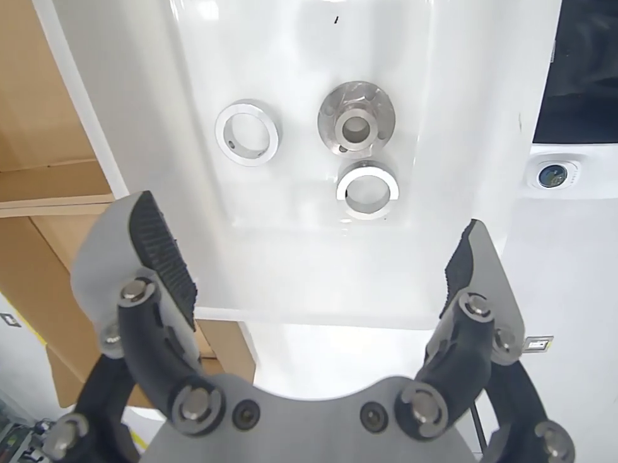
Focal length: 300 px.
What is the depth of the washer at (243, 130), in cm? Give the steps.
True size ≈ 4.9 cm
Endpoints: (226, 107), (267, 161)
Apparent size = √((267 - 226)² + (161 - 107)²) = 68 px
Depth = focal length · true size / apparent size = 300 · 4.9 / 68 = 21.6 cm
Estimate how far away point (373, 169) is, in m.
0.228
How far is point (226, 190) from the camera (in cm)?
27.2
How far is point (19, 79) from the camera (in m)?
0.238
